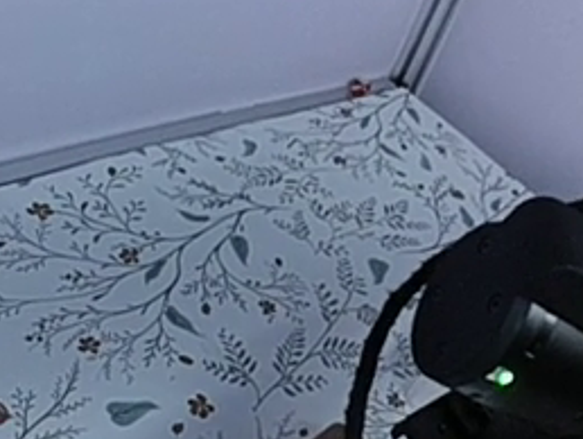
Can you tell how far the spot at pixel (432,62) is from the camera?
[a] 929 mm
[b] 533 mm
[a] 929 mm
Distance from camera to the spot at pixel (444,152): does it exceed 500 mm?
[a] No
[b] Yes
[b] Yes
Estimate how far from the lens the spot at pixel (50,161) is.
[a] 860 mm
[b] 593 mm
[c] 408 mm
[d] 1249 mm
[b] 593 mm
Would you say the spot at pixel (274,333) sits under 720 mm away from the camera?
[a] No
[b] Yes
[b] Yes
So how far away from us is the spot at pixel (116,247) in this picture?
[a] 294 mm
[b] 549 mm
[b] 549 mm
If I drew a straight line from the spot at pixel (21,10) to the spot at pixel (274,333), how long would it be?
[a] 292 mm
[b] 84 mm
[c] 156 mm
[a] 292 mm
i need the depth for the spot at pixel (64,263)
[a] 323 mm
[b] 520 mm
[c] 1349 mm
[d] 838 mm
[b] 520 mm
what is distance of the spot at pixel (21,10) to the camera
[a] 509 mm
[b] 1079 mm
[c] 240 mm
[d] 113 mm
[a] 509 mm
